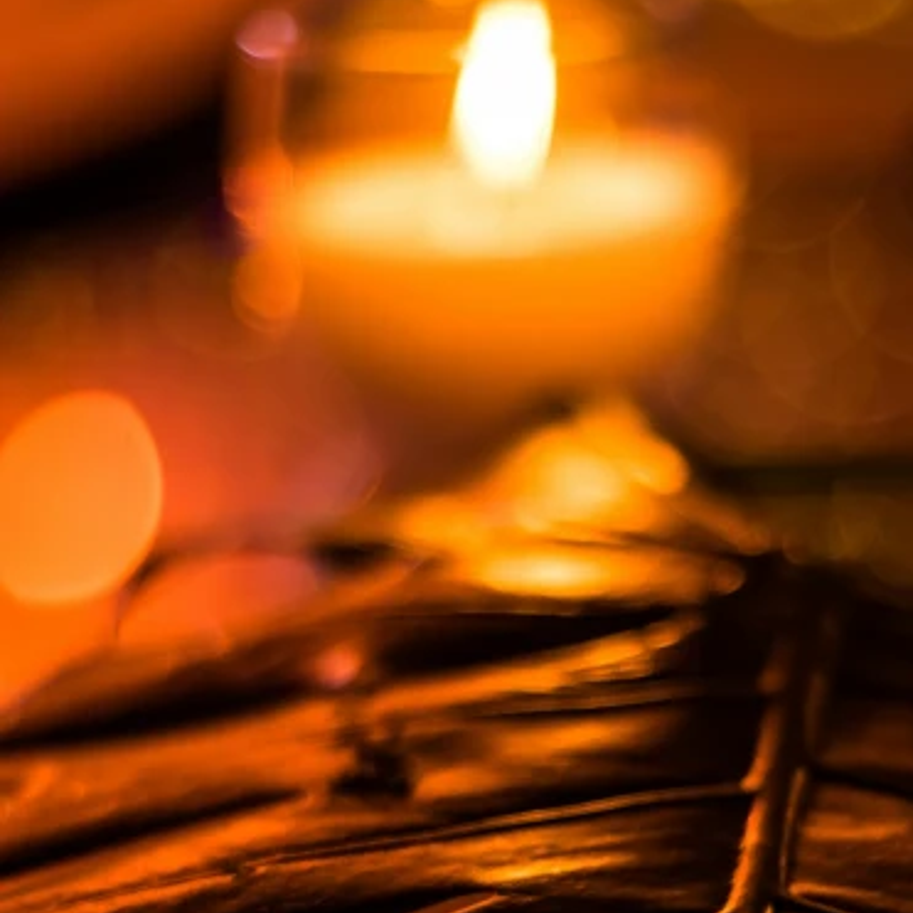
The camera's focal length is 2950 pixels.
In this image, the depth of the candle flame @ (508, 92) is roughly 17.7 inches.
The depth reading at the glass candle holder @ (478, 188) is 18.1 inches.
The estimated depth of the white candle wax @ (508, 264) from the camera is 17.7 inches.
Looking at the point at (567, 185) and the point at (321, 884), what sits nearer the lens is the point at (321, 884).
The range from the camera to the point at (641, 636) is 12.7 inches.
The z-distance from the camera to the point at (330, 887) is 11.1 inches.
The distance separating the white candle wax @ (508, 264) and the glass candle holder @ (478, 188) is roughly 0.7 inches.
